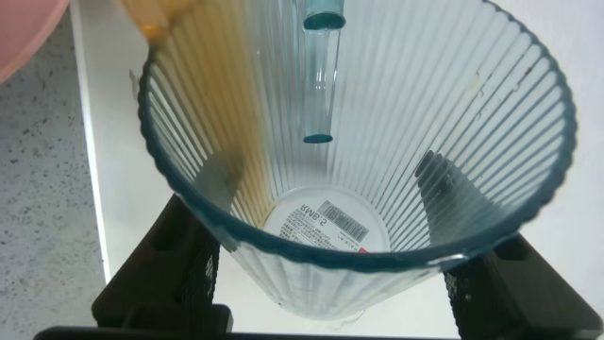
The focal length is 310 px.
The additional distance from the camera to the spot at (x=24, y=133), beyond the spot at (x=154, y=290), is 11 cm.
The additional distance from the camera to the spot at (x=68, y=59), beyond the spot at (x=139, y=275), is 12 cm.
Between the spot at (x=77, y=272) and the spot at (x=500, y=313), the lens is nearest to the spot at (x=500, y=313).
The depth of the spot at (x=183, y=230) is 8 cm.
